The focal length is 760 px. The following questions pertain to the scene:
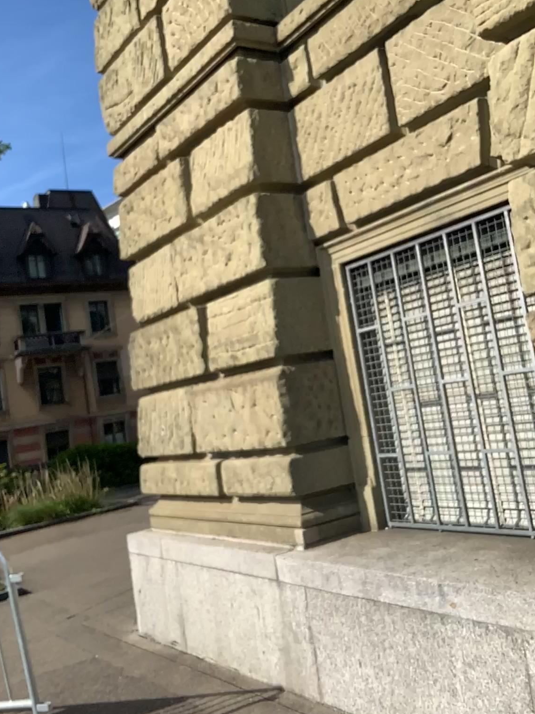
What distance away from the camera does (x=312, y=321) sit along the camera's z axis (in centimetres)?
435

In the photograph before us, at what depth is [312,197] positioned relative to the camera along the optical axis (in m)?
4.31

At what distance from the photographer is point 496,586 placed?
2899 millimetres

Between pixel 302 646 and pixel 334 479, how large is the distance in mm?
902

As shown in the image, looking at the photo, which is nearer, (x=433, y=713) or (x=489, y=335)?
(x=433, y=713)

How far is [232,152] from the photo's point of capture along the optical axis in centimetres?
448

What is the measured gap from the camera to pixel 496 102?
9.33ft

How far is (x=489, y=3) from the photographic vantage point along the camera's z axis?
281cm

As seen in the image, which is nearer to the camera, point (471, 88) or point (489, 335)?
point (471, 88)

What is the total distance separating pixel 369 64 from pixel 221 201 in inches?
48.5

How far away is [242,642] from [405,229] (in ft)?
7.91

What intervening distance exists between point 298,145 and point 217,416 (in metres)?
1.71

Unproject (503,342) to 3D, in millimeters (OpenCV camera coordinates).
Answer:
(1125, -69, 3595)

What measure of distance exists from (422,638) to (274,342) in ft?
5.84

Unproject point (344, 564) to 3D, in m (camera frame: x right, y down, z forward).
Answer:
(0.37, 0.99, 3.68)

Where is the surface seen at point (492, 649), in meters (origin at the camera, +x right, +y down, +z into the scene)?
(0.85, 1.09, 2.89)

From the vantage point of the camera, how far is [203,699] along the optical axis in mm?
4182

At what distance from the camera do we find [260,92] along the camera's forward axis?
14.3ft

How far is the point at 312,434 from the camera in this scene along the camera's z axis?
430 cm

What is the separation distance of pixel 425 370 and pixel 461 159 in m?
1.19
